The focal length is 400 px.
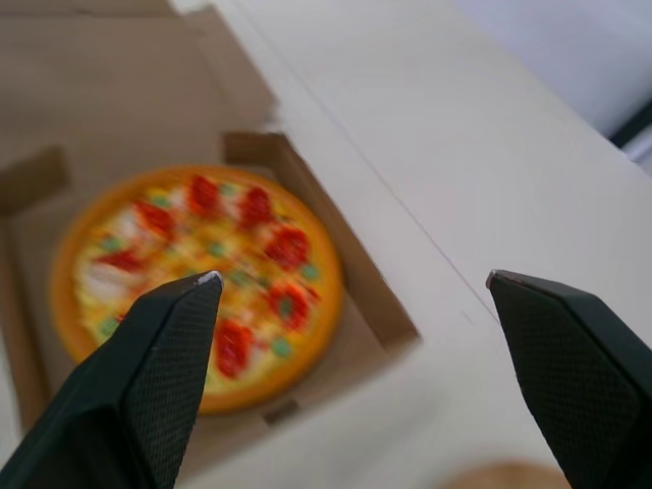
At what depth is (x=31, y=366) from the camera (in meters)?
0.218

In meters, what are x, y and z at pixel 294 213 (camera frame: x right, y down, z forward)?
(-0.023, -0.023, 0.282)

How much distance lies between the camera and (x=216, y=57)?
0.389m

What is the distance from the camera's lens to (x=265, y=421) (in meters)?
0.229

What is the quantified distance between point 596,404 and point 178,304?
7.4 cm

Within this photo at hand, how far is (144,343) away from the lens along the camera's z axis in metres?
0.063

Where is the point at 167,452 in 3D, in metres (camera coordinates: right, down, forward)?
(-0.028, 0.036, 0.068)

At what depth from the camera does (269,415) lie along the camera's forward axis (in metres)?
0.232

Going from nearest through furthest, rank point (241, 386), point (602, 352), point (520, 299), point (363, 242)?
point (602, 352) → point (520, 299) → point (241, 386) → point (363, 242)

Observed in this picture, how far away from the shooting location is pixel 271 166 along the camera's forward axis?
0.331 m

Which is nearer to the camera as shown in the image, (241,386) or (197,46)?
(241,386)

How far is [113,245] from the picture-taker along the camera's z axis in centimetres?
24.0

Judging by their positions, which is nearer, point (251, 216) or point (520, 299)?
point (520, 299)

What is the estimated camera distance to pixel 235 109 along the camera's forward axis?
0.359 metres

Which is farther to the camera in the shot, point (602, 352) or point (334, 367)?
point (334, 367)

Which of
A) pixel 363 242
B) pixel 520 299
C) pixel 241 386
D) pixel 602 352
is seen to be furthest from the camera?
pixel 363 242

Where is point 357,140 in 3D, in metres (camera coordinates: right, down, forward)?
(0.029, -0.103, 0.389)

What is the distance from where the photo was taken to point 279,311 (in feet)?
0.791

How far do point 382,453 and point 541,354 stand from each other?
19.1 cm

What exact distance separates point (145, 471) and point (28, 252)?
0.845 ft

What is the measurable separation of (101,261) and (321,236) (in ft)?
0.449

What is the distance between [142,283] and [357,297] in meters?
0.139

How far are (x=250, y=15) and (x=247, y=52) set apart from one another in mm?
72
